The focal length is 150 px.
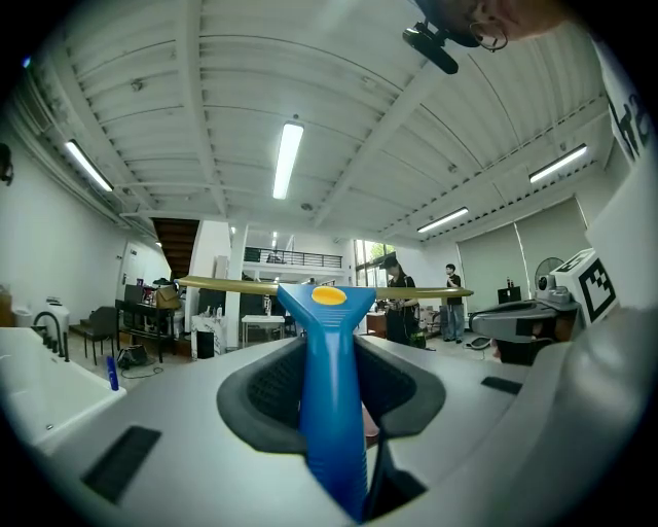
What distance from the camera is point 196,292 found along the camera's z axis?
2.825 meters

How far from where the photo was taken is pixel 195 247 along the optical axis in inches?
110.01

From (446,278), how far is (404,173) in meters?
3.964

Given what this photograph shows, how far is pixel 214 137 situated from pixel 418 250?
6.200 metres

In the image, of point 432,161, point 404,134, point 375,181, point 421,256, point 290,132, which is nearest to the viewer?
point 290,132

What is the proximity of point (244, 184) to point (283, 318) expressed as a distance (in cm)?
260.6

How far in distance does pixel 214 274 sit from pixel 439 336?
6.759 meters

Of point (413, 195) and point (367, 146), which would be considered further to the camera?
point (413, 195)

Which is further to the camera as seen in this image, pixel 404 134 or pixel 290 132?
pixel 404 134

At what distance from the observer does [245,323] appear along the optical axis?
2733 millimetres

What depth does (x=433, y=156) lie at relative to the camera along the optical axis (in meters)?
1.813

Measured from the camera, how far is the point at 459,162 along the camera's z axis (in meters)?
1.795

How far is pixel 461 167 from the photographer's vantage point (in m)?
1.880

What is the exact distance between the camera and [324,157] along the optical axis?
199.5 centimetres

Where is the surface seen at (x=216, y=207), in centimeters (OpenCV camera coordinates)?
(-244.9, -118.1, 285.8)

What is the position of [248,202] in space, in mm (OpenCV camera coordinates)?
(-1683, -1240, 2923)

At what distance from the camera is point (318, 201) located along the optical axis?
302.9 centimetres

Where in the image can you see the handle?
[331, 402]
